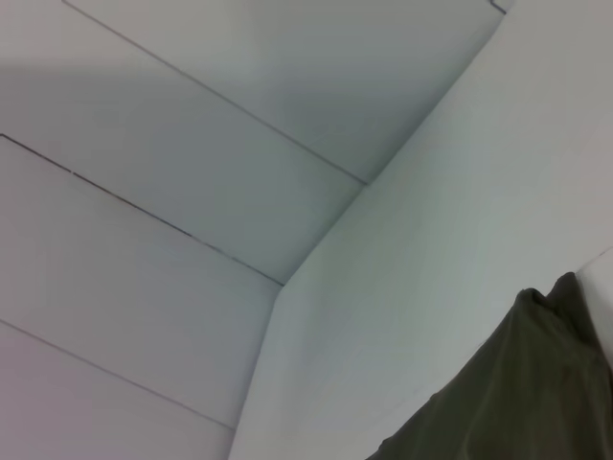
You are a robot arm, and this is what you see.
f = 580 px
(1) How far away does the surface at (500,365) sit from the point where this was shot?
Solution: 45 centimeters.
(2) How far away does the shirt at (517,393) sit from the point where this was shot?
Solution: 42 centimeters.
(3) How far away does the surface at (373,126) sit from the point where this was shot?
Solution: 107 centimeters.
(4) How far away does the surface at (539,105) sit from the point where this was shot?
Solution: 65 centimeters.
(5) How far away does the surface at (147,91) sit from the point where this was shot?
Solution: 110 centimeters.
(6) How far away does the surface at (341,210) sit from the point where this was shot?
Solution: 120 centimeters.
